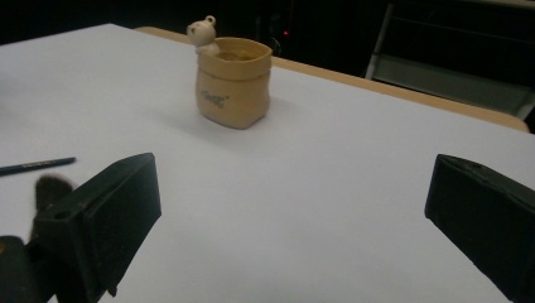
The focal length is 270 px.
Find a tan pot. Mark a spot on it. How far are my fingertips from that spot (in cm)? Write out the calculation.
Where the fingertips would meet: at (288, 172), depth ~ 11.2 cm
Tan pot: at (232, 72), depth ~ 26.0 cm
Ahead = object depth - fingertip depth = 26.0 - 11.2 = 14.8 cm
Right of the fingertips ~ -4.1 cm
Down from the fingertips ~ -8.4 cm
Distance = sqrt(ahead**2 + right**2 + down**2) = sqrt(14.8**2 + (-4.1)**2 + (-8.4)**2) = 17.5 cm
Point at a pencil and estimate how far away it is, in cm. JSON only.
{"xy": [34, 164], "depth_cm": 24.0}
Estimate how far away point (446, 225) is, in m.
0.081
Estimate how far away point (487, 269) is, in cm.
6.9
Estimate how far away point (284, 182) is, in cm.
23.9
